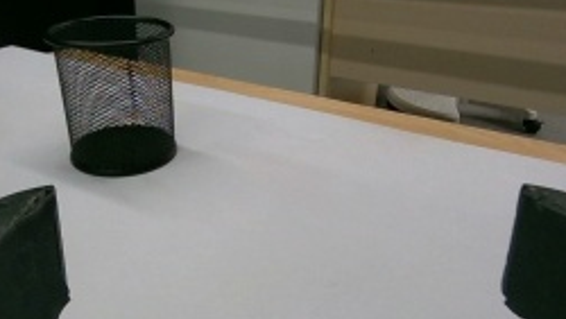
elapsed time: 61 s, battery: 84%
Q1. Using depth, how far is the point seen at 533,28 from the spot at 512,123, in cm?
A1. 81.2 centimetres

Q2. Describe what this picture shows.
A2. A black mesh cup stands on a white tabletop with a wood-coloured edge, with two dark gripper fingers at the sides of the view and panels and part of a chair base behind the table.

Q3. Where along the depth axis is the spot at 121,306, counting from the camera, in cm?
A3. 23.2 centimetres

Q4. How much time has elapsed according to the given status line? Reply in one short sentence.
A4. The elapsed time is 61 s.

Q5. Please tell me whether the spot at 32,295 or the point seen at 533,28 is farther from the camera.
A5. The point seen at 533,28

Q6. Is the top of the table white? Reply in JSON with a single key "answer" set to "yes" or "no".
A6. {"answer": "yes"}

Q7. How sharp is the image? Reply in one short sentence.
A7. The image is a bit soft and low in resolution, but the main shapes are clear.

